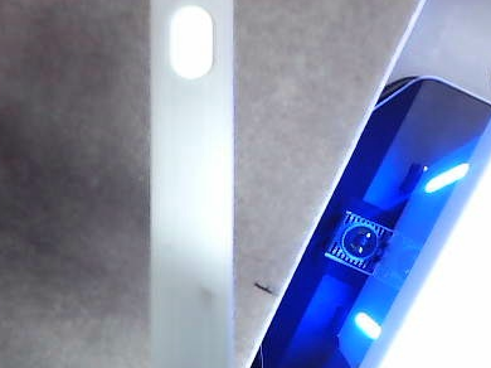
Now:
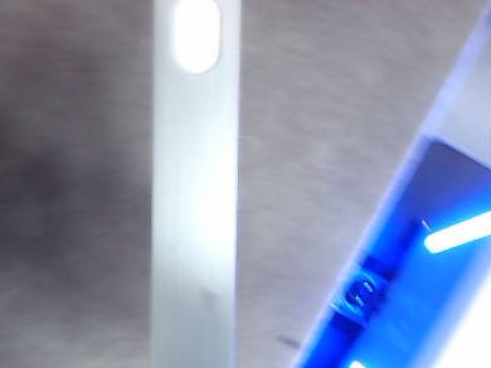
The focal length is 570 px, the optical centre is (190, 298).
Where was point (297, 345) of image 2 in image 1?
[276, 293]
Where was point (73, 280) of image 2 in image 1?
[46, 242]
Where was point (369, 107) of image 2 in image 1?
[333, 40]
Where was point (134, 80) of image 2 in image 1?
[88, 31]
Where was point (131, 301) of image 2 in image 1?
[105, 260]
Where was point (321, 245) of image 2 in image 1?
[292, 188]
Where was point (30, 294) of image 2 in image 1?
[4, 259]
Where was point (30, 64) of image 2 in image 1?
out of view
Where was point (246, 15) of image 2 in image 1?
out of view
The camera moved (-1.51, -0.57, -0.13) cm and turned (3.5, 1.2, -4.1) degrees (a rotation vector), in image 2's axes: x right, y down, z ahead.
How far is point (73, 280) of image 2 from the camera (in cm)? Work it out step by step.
Same point in image 1: (46, 242)
Lens distortion: small
Without the rotation = (46, 242) rotated by (-3.5, -1.2, 4.1) degrees = (37, 266)
Parallax in x = 37 − 73 = -36 px
Pixels from centre = 37 − 190 = -153 px
Depth = (focal length × move right − pixels from centre × move ahead) ÷ parallax = (570 × (-1.51) − (-153) × (-0.13)) ÷ (-36) = (-860.7 − 19.89) ÷ (-36) = -880.59 ÷ (-36) = 24.5 cm
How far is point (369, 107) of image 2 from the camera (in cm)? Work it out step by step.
Same point in image 1: (333, 40)
Lens distortion: small
Without the rotation = (333, 40) rotated by (-3.5, -1.2, 4.1) degrees = (333, 92)
Parallax in x = 333 − 369 = -36 px
Pixels from centre = 333 − 190 = 143 px
Depth = (focal length × move right − pixels from centre × move ahead) ÷ parallax = (570 × (-1.51) − 143 × (-0.13)) ÷ (-36) = (-860.7 − (-18.59)) ÷ (-36) = -842.11 ÷ (-36) = 23.4 cm
